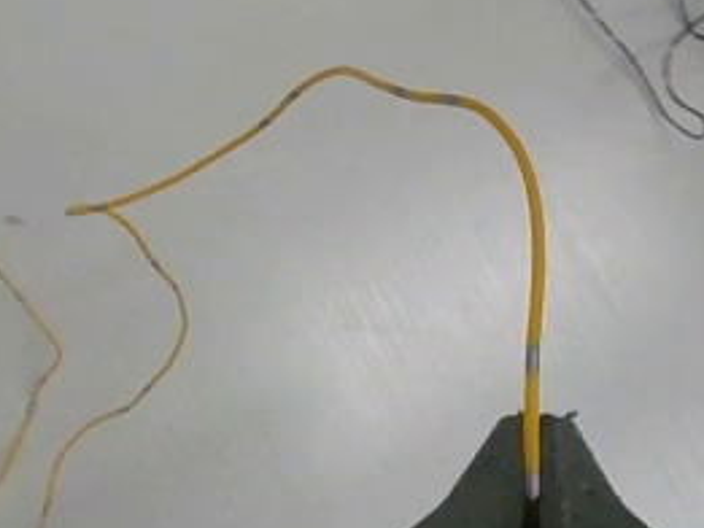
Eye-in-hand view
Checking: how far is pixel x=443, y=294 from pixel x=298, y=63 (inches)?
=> Roughly 4.4 inches.
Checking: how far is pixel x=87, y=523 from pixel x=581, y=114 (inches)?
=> Roughly 10.2 inches.
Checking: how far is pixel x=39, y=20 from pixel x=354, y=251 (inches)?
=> Roughly 5.9 inches.
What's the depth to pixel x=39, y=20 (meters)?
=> Roughly 0.439 meters.
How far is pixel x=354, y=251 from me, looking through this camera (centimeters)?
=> Roughly 44.0 centimeters.
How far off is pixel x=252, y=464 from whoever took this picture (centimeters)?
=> Roughly 42.9 centimeters.
